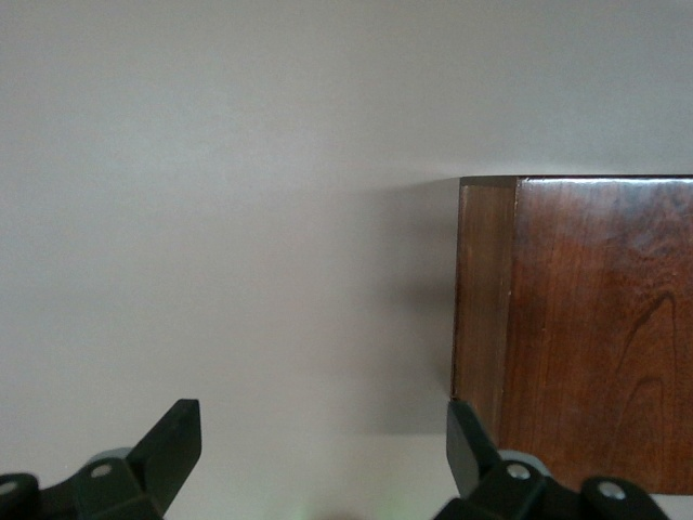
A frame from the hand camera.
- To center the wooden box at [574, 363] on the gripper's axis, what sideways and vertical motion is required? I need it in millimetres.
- 239 millimetres to the right / 61 millimetres down.
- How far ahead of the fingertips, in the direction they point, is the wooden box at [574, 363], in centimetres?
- 25.8 centimetres.
